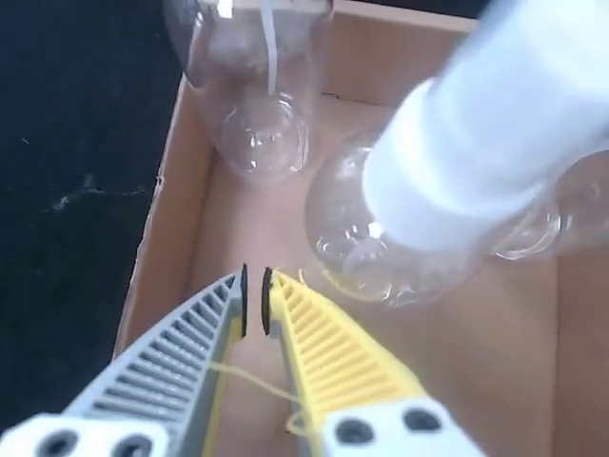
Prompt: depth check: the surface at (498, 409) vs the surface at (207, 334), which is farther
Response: The surface at (498, 409).

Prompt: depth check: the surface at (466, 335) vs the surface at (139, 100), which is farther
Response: The surface at (139, 100).

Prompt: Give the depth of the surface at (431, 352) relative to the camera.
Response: 168 mm.

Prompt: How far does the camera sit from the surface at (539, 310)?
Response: 171 mm.

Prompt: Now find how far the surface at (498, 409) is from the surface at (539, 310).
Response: 41 mm.

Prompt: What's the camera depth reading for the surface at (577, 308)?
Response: 160 mm.

